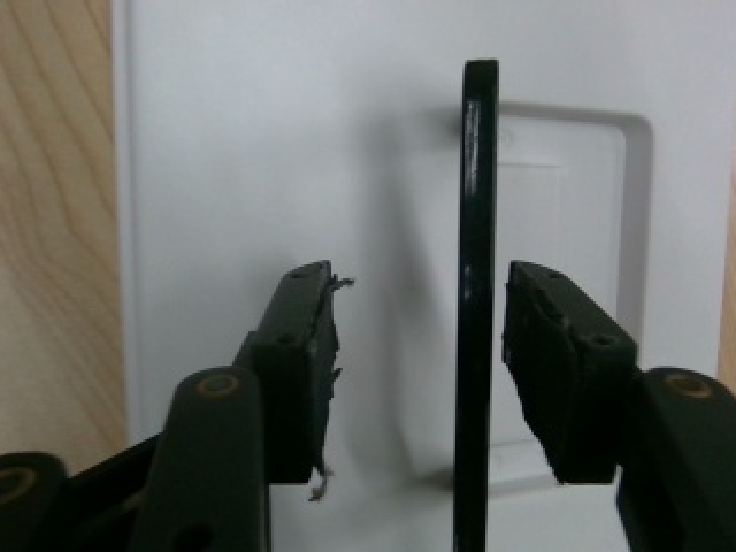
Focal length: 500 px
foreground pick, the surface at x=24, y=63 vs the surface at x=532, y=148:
the surface at x=24, y=63
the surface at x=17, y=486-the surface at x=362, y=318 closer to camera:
the surface at x=17, y=486
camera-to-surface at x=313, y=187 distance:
14.7 cm
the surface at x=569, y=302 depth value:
8.3 cm
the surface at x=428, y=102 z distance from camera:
15.3 cm
